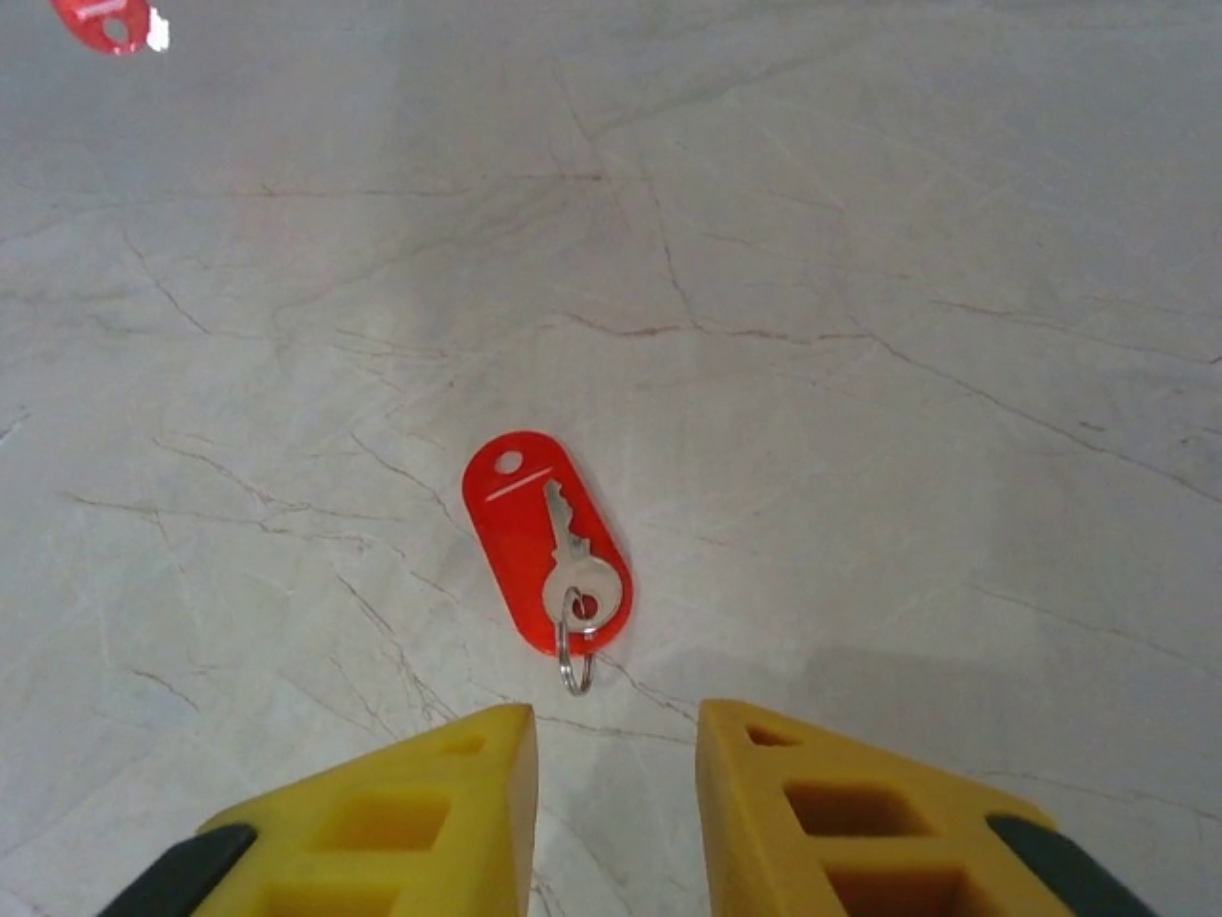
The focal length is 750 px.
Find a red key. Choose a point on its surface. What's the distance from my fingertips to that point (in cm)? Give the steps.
Where the fingertips would meet: at (614, 744), depth ~ 9.3 cm
Red key: at (543, 543), depth ~ 14.0 cm
Forward = object depth - fingertip depth = 14.0 - 9.3 = 4.7 cm
Right of the fingertips ~ -1.2 cm
Down from the fingertips ~ -2.0 cm
Distance = sqrt(forward**2 + right**2 + down**2) = sqrt(4.7**2 + (-1.2)**2 + (-2.0)**2) = 5.2 cm
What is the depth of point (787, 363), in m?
0.152
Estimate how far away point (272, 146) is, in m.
0.226
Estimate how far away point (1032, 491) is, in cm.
13.0
